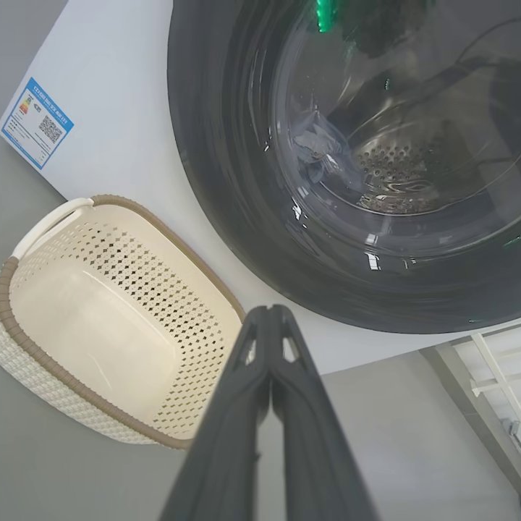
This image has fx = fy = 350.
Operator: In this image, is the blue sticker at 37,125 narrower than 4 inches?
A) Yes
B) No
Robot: A)
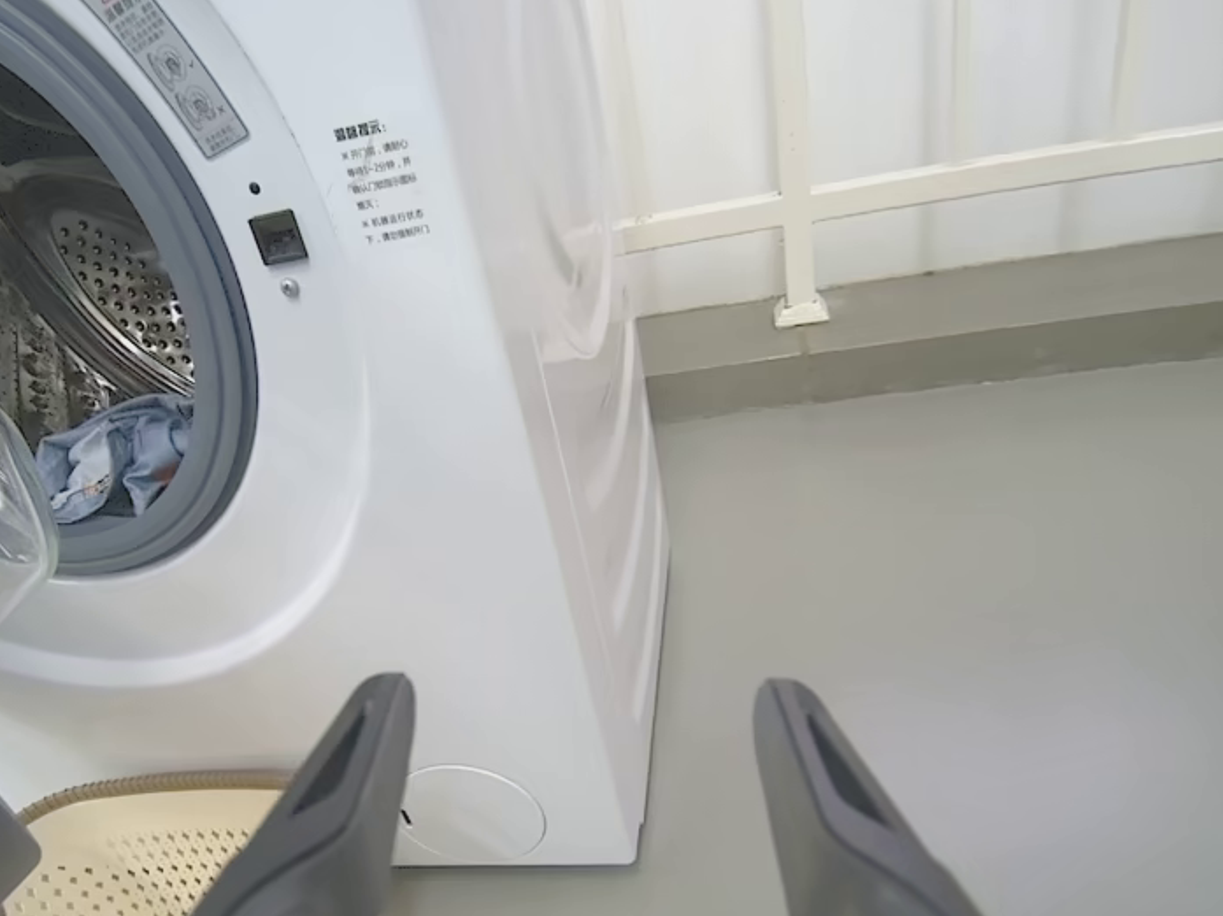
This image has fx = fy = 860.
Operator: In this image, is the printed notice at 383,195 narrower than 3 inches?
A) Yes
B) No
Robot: A)
